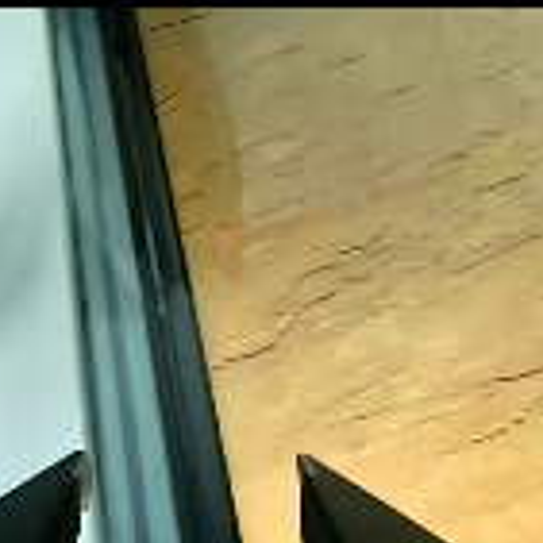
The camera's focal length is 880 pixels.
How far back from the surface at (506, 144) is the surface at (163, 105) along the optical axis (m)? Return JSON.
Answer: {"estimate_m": 0.111}
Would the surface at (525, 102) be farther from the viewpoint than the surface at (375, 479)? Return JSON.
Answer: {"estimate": true}
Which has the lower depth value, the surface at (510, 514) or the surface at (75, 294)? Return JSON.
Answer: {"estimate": "surface at (510, 514)"}
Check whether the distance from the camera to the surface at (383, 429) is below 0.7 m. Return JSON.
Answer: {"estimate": true}
